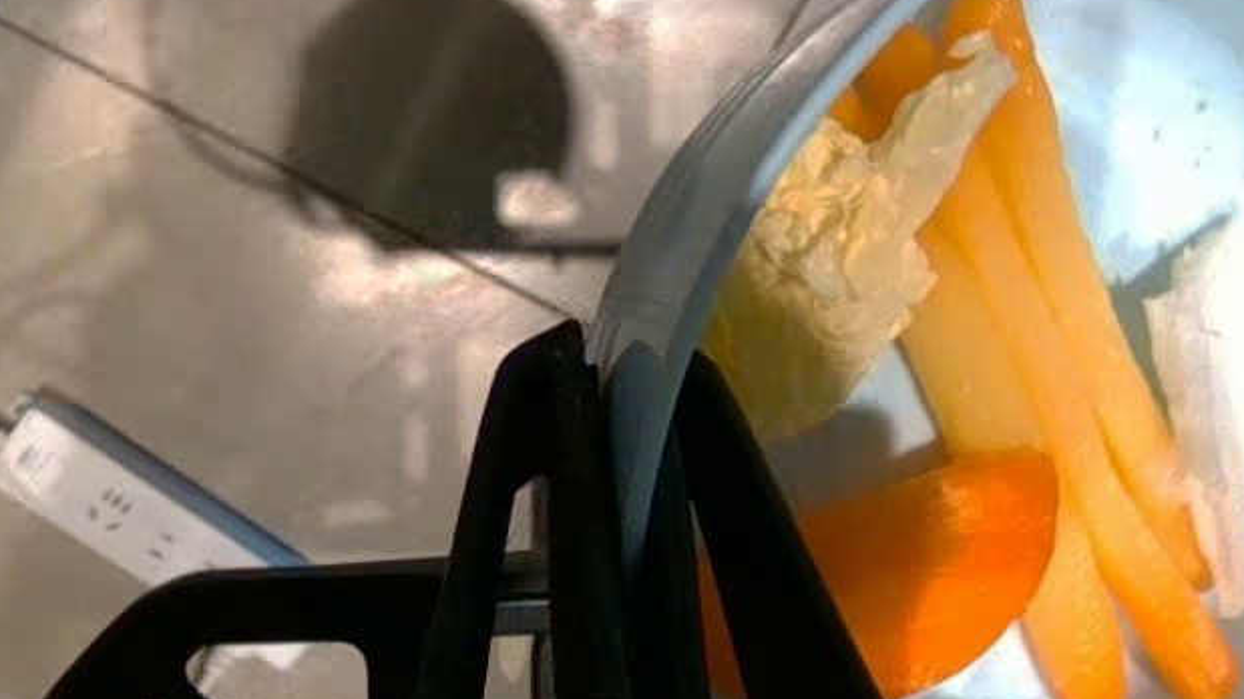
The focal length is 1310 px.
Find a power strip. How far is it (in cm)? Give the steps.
Location: (77, 473)
Opposite edges: (112, 561), (172, 469)
Size in the image = √((172 - 112)² + (561 - 469)²) = 110 px
True size ≈ 6.3 cm
Distance = focal length · true size / size in the image = 1310 · 6.3 / 110 = 75.0 cm
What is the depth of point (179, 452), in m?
0.76
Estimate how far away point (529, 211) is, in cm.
71.6
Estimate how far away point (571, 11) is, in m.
0.68
